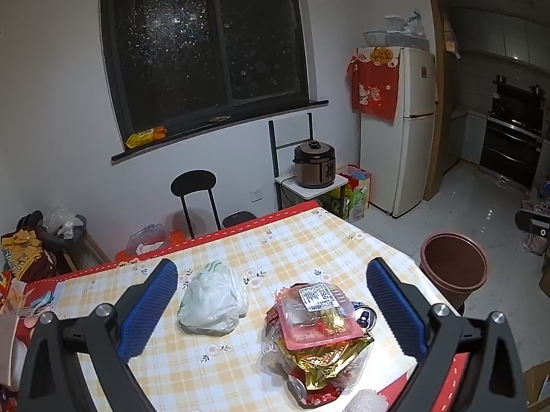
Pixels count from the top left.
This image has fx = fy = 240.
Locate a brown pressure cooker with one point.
(314, 164)
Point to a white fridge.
(399, 129)
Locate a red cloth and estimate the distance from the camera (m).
(374, 84), 1.53 meters
